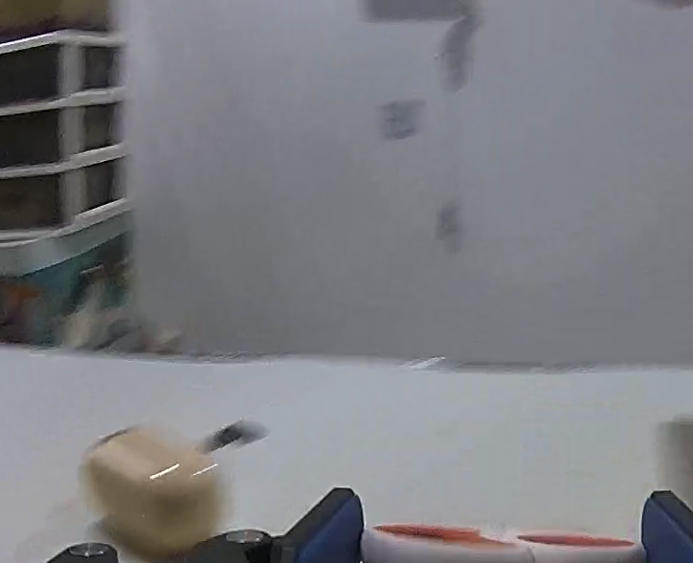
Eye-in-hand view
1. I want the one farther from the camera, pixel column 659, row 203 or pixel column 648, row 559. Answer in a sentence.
My answer is pixel column 659, row 203.
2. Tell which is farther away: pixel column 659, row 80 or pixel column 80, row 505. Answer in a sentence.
The more distant is pixel column 659, row 80.
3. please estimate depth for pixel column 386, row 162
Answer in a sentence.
I'd estimate 110.1 cm.
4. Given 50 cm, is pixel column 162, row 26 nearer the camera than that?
no
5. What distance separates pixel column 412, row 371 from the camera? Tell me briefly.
Roughly 46.9 cm from the viewpoint.
